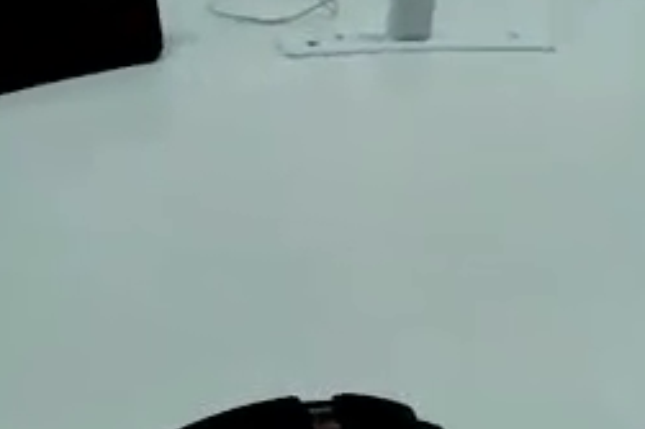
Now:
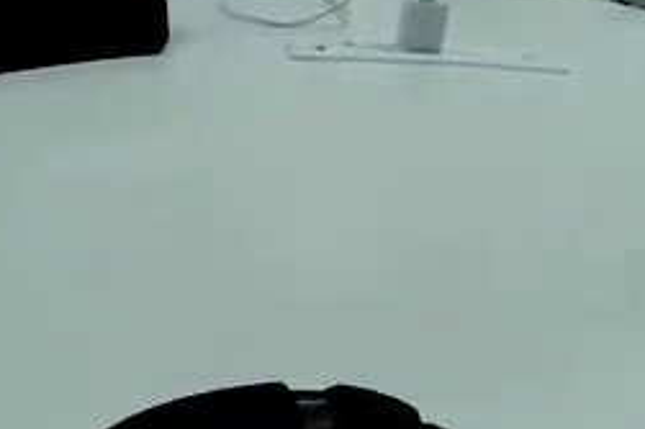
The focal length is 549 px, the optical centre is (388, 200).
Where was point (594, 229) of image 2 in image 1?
[586, 211]
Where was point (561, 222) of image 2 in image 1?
[553, 205]
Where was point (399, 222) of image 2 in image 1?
[397, 217]
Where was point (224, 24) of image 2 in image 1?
[216, 25]
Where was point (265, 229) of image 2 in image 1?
[271, 234]
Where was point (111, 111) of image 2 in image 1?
[114, 125]
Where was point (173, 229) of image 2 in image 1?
[184, 241]
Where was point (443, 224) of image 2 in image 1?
[439, 216]
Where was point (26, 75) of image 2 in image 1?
[27, 94]
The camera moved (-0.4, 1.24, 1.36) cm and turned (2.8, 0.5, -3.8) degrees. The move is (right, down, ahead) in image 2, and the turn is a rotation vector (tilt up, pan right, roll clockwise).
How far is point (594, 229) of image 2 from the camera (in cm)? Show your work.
In image 1: (586, 211)
Lens distortion: too large to triangulate
Depth ≈ 30.0 cm
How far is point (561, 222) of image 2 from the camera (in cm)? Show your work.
In image 1: (553, 205)
Lens distortion: too large to triangulate
Depth ≈ 30.2 cm
